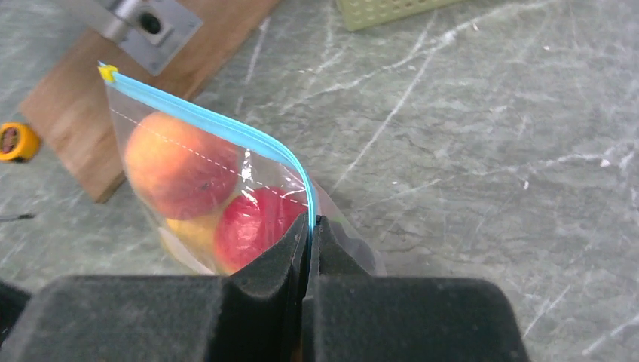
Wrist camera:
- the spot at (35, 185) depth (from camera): 0.457 m
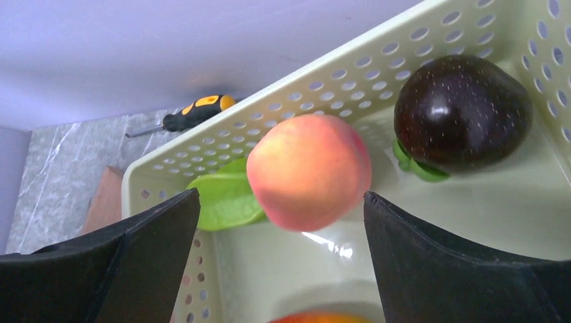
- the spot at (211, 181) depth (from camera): 0.222 m
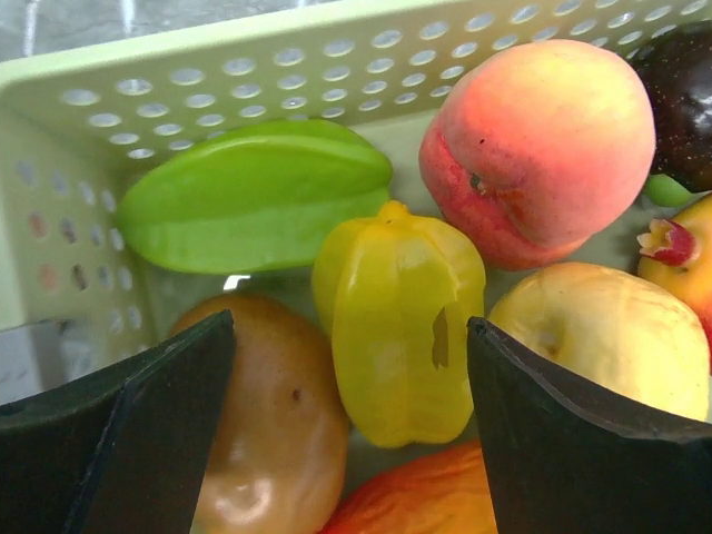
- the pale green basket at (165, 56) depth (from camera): 0.125 m
